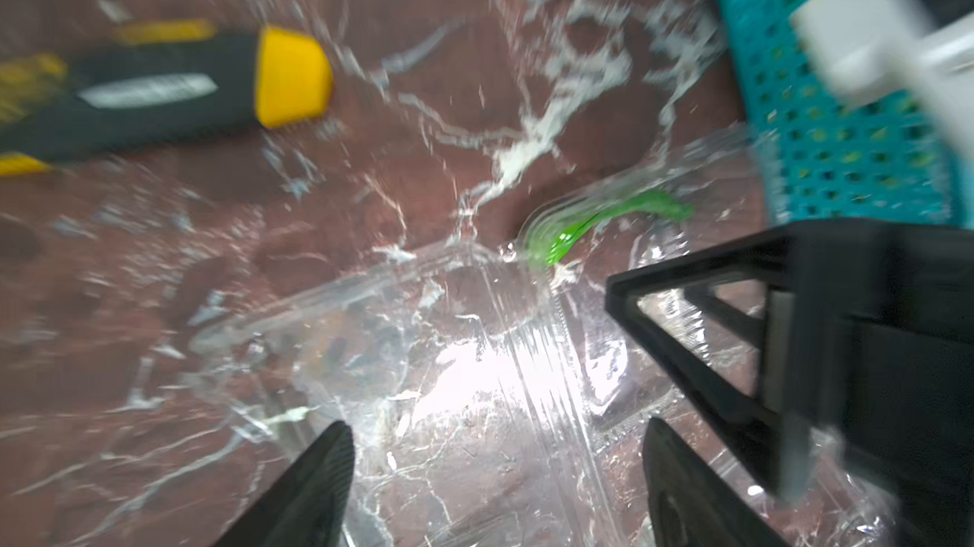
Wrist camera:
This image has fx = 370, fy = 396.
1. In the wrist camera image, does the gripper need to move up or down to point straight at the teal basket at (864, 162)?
Up
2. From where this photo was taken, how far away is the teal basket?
Roughly 18.1 centimeters
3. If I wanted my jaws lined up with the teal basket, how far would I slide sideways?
Right 18.0 centimeters
